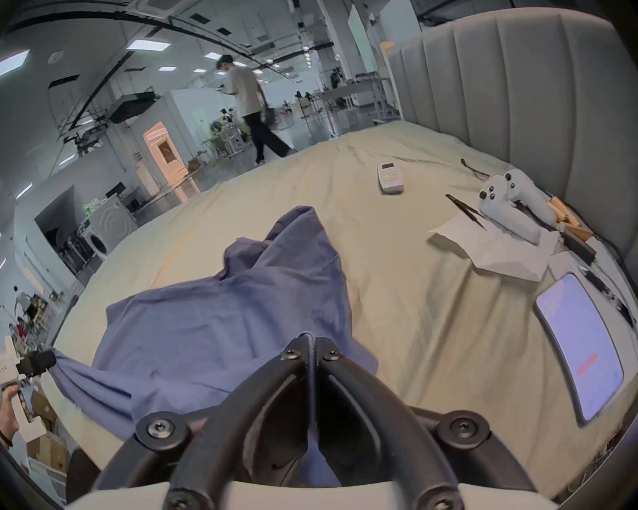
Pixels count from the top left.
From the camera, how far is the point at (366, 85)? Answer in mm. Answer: The camera is 2378 mm from the point at (366, 85).
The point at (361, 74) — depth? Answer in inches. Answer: The camera is 98.1 in from the point at (361, 74).
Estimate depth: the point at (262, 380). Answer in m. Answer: I'd estimate 0.069 m.
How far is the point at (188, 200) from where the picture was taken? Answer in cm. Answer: The point at (188, 200) sits about 96.7 cm away.
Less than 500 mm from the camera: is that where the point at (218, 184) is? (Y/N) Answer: N
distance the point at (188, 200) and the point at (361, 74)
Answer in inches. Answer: Approximately 126.8 in.
